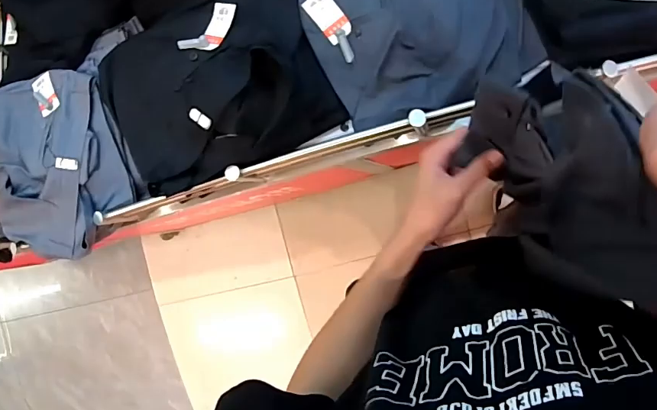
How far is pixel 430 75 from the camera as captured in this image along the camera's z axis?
698 millimetres

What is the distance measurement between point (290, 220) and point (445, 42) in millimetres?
999

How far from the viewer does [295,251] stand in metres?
1.55

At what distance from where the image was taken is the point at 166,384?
1.72 m

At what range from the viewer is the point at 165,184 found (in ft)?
2.41

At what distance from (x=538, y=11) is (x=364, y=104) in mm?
316

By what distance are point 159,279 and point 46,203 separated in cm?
92.9

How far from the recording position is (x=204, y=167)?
28.97 inches

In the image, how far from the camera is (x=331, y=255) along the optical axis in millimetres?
1610

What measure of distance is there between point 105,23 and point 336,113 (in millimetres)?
493

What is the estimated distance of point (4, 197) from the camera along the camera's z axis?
763mm

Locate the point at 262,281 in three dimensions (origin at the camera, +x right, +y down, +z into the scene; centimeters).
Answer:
(-22.3, 25.6, 155.7)

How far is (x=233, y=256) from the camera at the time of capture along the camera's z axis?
1.56 metres

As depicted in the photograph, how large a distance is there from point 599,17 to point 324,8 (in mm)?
435

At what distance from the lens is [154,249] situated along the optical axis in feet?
5.43

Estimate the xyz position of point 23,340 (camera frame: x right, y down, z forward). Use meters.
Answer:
(-1.543, 0.685, 1.928)

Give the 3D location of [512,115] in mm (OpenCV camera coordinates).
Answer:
(134, -66, 321)
